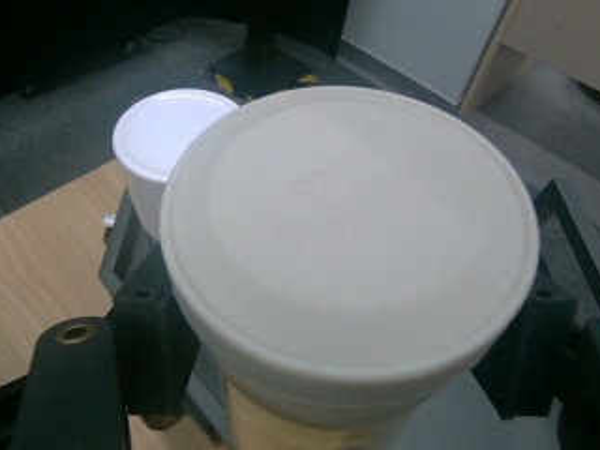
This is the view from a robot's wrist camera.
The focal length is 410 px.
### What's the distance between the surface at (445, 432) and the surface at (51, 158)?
136.1 cm.

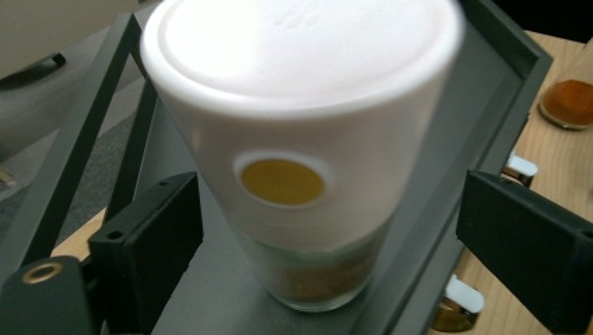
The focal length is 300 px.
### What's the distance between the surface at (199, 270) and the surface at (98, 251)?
15.9 cm.

